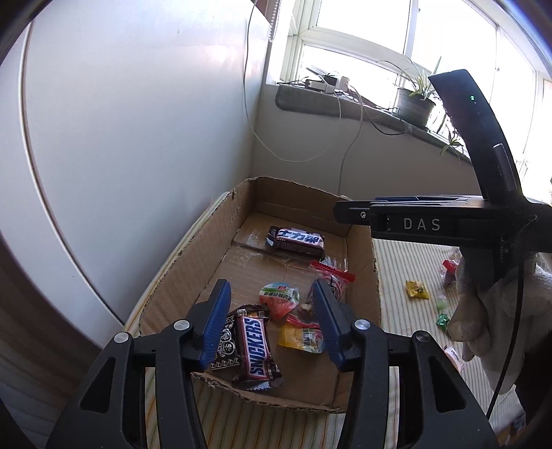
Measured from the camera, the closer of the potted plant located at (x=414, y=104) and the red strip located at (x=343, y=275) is the red strip.
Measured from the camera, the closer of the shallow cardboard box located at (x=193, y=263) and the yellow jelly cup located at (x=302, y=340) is the yellow jelly cup.
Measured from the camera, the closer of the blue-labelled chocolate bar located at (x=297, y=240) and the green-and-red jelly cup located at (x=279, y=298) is the green-and-red jelly cup.
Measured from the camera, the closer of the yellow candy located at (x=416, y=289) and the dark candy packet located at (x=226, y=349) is the dark candy packet.
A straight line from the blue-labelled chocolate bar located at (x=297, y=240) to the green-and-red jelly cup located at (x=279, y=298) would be 3.3 inches long.
